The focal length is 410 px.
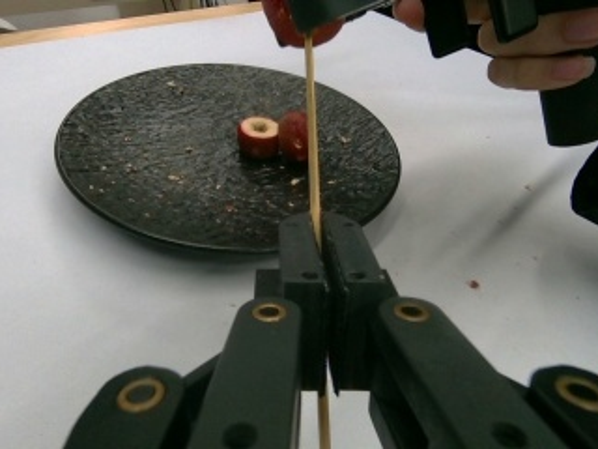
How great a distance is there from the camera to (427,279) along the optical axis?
21.9 centimetres

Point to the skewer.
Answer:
[311,120]

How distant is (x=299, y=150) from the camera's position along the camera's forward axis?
9.82 inches

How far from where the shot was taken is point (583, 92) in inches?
7.74

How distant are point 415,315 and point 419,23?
18.1 centimetres

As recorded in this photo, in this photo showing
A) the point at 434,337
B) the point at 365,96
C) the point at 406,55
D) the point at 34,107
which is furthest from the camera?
the point at 406,55

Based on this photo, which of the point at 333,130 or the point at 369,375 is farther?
the point at 333,130

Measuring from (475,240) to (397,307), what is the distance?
0.198 meters

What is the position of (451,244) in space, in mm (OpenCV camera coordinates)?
(89, 12, 243)

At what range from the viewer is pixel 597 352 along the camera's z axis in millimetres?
200

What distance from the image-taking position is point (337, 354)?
0.270ft

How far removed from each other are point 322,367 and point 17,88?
337mm

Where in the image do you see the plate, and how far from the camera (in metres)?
(159, 159), 0.241 metres

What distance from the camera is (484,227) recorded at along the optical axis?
10.23 inches

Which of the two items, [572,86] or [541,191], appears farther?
[541,191]

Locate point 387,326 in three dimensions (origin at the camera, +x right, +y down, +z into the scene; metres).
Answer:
(0.015, 0.017, 0.068)

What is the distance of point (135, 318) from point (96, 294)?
0.023m

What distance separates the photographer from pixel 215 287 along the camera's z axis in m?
0.193

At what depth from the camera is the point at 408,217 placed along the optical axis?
0.837 feet
